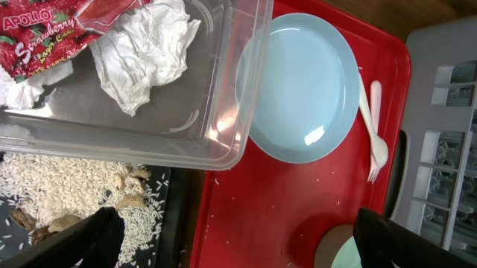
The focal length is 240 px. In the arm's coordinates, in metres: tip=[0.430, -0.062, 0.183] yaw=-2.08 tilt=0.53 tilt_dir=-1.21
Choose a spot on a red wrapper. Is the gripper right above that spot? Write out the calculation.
Red wrapper: at (51, 30)
Going straight down, the gripper lands at: (194, 173)
Error right in the picture ≈ -0.105 m
Error up in the picture ≈ 0.111 m
Picture right, in the arm's axes = (cos(yaw), sin(yaw)) = (cos(-2.08), sin(-2.08)) = (-0.487, -0.873)
Picture up, in the arm's axes = (-sin(yaw), cos(yaw)) = (0.873, -0.487)
Move = error right × picture right + error up × picture up = -0.105 × (-0.487, -0.873) + 0.111 × (0.873, -0.487) = (0.148, 0.038) m
Goal = tip + move = (0.430, -0.062) + (0.148, 0.038) = (0.578, -0.024) m
Length of the move = √(0.148² + 0.038²) = 0.153 m
Lined up (within 0.02 m)? 0.153 ≥ 0.02, so no
